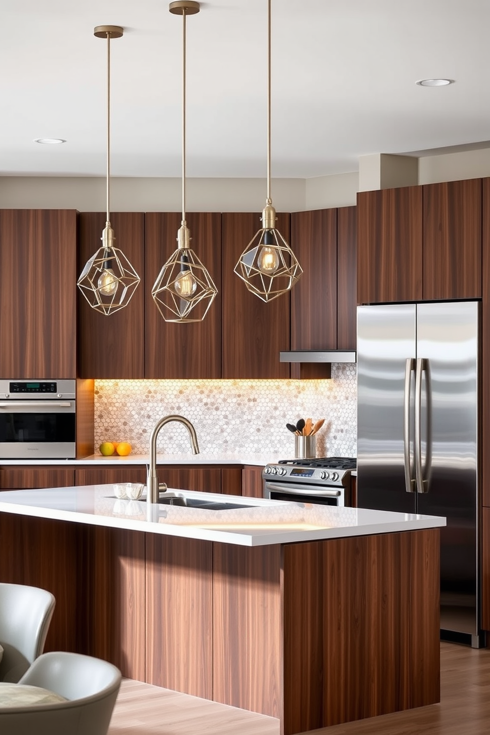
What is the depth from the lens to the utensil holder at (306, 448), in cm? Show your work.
Opposite edges: (305, 435), (305, 458)
Physical span across the view ≈ 15.7 cm
Span in pixels = 458 − 435 = 23 px
Focal length ≈ 1000 px
Depth = focal length × physical span / span in pixels = 1000 × 15.7 / 23 = 682.6 cm
